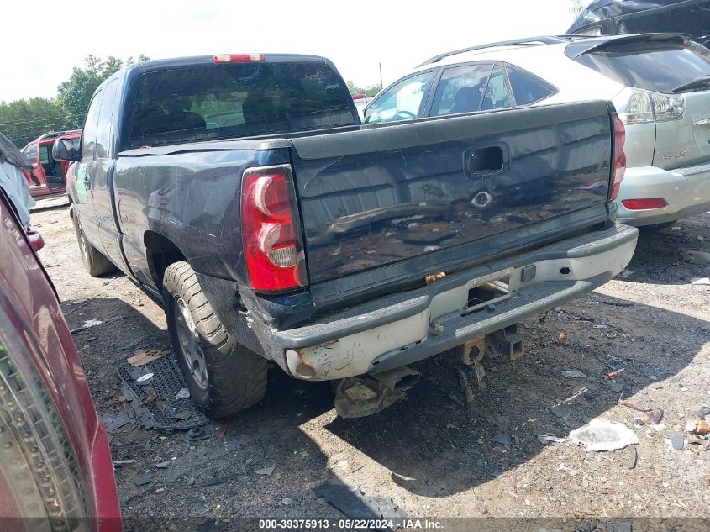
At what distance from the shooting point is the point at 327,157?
85.8 inches

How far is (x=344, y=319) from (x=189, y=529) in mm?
1146

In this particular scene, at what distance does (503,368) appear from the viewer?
11.4ft

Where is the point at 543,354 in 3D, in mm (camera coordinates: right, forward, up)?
(1241, 3619, -582)

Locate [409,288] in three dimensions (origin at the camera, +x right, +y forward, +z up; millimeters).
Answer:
(250, 2514, -104)

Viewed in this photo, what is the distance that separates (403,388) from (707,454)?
1447 mm

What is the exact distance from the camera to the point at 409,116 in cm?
597

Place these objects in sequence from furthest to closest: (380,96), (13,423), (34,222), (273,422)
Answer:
(34,222), (380,96), (273,422), (13,423)

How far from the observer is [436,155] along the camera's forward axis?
2438mm

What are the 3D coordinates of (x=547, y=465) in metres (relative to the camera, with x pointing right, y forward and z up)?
(0.90, 2.56, -0.93)

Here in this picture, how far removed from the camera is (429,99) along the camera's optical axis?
18.7 ft

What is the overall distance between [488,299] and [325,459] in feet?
3.76

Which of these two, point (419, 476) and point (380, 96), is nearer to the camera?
point (419, 476)

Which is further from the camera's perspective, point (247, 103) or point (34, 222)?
point (34, 222)

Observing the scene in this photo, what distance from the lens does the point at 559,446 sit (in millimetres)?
2688

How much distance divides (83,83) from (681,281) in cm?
4732

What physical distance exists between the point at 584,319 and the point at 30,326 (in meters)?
3.70

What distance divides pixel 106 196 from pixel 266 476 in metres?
2.44

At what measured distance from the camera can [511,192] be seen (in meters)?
2.68

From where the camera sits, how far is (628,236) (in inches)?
120

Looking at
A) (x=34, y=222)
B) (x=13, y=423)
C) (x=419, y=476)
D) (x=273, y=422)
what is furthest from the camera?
(x=34, y=222)

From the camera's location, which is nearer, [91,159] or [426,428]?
[426,428]

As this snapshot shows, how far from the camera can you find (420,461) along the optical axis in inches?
105
